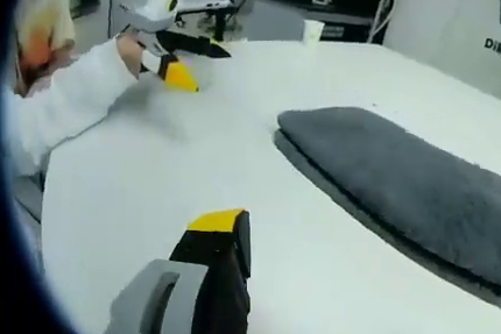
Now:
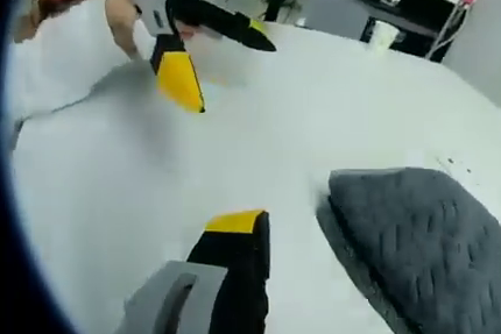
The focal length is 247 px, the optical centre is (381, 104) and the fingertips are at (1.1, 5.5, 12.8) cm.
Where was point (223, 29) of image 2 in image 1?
[192, 48]
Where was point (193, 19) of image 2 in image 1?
[171, 46]
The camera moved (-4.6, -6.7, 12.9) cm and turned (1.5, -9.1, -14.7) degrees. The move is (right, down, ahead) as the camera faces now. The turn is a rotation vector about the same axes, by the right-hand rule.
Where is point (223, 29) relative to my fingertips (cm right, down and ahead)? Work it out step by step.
Same point in image 1: (192, 48)
Lens distortion: too large to triangulate
Depth ~ 22.6 cm
Right of the camera ~ -17.8 cm
Down from the camera ~ -8.4 cm
From the fingertips = (right, down, depth) - fingertips = (-17.8, -8.4, 22.6) - (1.1, 5.5, 12.8) = (-18.9, -13.9, 9.8) cm
Would the fingertips close on that exact spot? no
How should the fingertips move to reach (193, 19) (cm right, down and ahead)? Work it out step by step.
Same point in image 1: (171, 46)
Lens distortion: too large to triangulate
Depth ~ 19.8 cm
Right of the camera ~ -20.4 cm
Down from the camera ~ -9.3 cm
From the fingertips = (right, down, depth) - fingertips = (-20.4, -9.3, 19.8) - (1.1, 5.5, 12.8) = (-21.5, -14.8, 7.0) cm
Would the fingertips close on that exact spot? no
